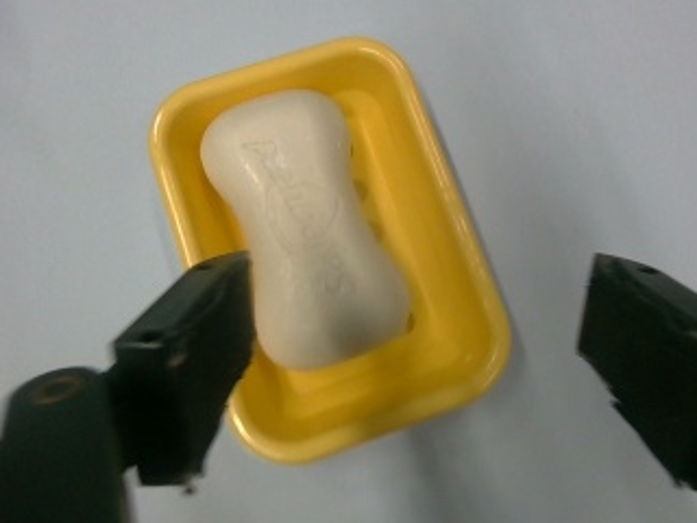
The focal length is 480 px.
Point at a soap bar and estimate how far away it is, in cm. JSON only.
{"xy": [275, 147], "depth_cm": 15.0}
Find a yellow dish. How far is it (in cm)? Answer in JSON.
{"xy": [303, 415], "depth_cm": 15.7}
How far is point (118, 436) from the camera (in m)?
0.061
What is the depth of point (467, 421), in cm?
18.2
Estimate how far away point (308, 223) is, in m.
0.147
